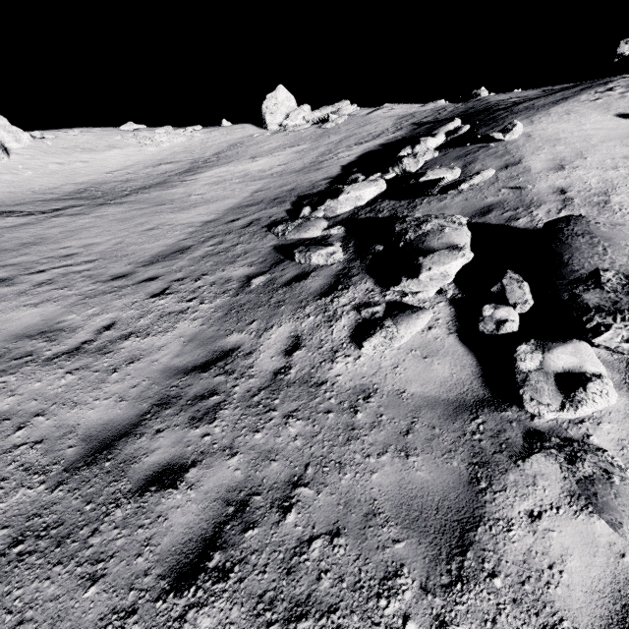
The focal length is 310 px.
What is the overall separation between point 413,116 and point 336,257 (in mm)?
16247

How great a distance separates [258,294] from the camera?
255 inches

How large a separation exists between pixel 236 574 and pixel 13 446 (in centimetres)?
371

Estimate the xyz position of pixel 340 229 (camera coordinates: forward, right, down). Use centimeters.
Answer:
(786, 65, -212)

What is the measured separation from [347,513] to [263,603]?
36.4 inches

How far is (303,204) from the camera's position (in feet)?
34.4

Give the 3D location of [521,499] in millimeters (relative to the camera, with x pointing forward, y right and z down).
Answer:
(2746, 1806, 1618)

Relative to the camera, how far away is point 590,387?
3.15 metres

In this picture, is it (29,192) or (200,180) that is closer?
(200,180)

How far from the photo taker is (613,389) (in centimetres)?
317

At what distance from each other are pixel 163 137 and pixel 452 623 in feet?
120

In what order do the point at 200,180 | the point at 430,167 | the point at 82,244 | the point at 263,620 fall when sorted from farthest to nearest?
the point at 200,180, the point at 82,244, the point at 430,167, the point at 263,620

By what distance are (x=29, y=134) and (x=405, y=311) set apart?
3853cm

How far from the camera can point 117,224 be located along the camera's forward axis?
12.6 m

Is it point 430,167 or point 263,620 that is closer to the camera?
point 263,620

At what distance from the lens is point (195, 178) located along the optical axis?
745 inches

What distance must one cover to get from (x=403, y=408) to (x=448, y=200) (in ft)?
18.3

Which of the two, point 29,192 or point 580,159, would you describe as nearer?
point 580,159

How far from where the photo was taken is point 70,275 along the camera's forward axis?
8883 mm

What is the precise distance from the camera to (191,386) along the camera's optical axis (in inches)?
187

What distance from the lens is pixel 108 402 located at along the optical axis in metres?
4.72

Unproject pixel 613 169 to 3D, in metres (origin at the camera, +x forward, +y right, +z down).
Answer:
(6.62, 6.30, -3.05)

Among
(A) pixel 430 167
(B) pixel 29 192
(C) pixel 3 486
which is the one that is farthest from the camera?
(B) pixel 29 192
